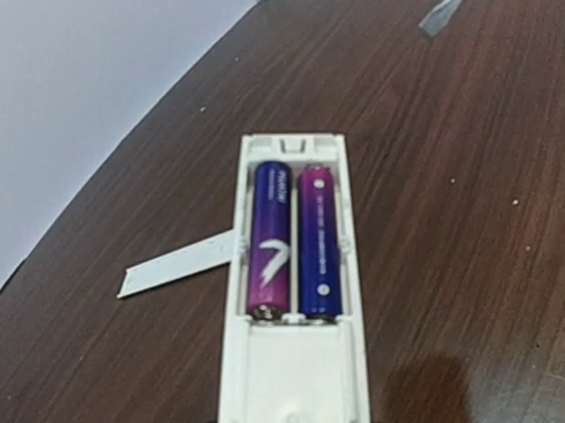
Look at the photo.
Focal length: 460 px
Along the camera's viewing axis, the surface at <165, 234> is 37.8 centimetres out.
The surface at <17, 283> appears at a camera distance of 50.5 centimetres.
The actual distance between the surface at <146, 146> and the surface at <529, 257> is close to 47.7 centimetres.
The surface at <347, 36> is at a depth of 46.6 centimetres.
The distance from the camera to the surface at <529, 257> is 19.0 centimetres.
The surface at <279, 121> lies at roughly 40.5 centimetres from the camera.
